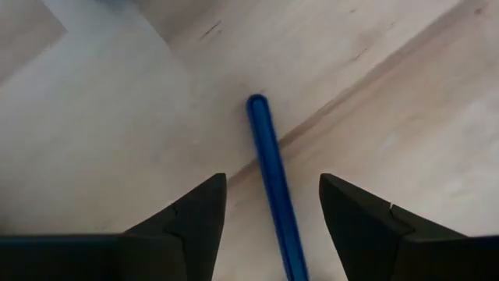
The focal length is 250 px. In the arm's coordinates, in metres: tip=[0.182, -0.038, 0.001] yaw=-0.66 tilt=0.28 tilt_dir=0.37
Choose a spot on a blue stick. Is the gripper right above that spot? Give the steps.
Blue stick: pixel (274, 188)
Spot straight below the gripper: (272, 184)
Offset right in the picture ≈ 0.000 m
Offset up in the picture ≈ -0.002 m
Picture right, in the arm's axes = (cos(yaw), sin(yaw)) = (cos(-0.66), sin(-0.66)) = (0.790, -0.613)
Picture up, in the arm's axes = (-sin(yaw), cos(yaw)) = (0.613, 0.790)
Move = offset right * picture right + offset up * picture up = 0.000 * (0.790, -0.613) + (-0.002) * (0.613, 0.790) = (-0.001, -0.002) m
New position = tip + move = (0.182, -0.038) + (-0.001, -0.002) = (0.181, -0.040) m
Length of the move = sqrt((-0.001)^2 + (-0.002)^2) = 0.002 m
Lined up (within 0.02 m)? 0.002 < 0.02, so yes
